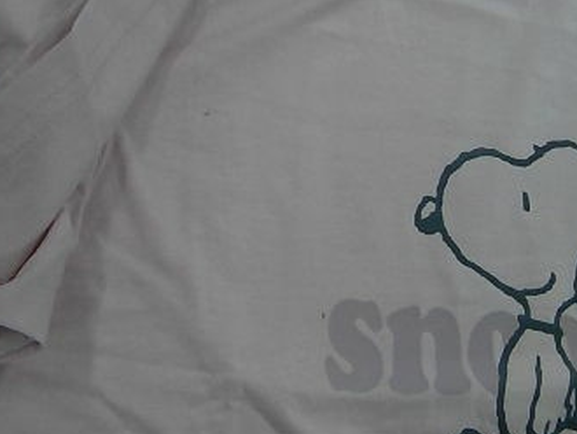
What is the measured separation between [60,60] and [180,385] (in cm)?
12.3

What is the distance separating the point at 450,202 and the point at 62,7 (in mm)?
181

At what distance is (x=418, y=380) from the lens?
34.1 cm

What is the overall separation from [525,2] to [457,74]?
2.26 inches

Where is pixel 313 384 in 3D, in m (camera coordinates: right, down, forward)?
(0.009, 0.063, 0.319)

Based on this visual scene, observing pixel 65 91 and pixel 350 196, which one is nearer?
pixel 65 91

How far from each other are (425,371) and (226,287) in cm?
9.5

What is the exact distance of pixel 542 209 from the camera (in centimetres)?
38.0

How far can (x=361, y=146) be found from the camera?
33.7 centimetres

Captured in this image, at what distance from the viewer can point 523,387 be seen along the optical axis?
1.199 feet

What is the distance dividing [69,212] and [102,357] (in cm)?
5.1

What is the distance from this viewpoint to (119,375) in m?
0.284

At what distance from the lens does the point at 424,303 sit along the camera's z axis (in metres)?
0.346

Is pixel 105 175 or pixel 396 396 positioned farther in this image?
pixel 396 396

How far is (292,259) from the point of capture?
12.54 inches

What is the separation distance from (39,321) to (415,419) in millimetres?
159

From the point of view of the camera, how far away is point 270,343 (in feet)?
1.021

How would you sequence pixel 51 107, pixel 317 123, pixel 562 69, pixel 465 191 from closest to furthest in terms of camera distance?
pixel 51 107 → pixel 317 123 → pixel 465 191 → pixel 562 69

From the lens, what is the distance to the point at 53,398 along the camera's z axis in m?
0.273

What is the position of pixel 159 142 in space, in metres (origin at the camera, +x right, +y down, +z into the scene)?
(-0.047, -0.027, 0.296)

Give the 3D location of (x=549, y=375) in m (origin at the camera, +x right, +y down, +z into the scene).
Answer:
(0.114, 0.069, 0.373)

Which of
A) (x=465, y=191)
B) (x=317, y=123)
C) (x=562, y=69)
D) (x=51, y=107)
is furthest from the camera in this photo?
(x=562, y=69)

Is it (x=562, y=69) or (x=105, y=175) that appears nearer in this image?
(x=105, y=175)
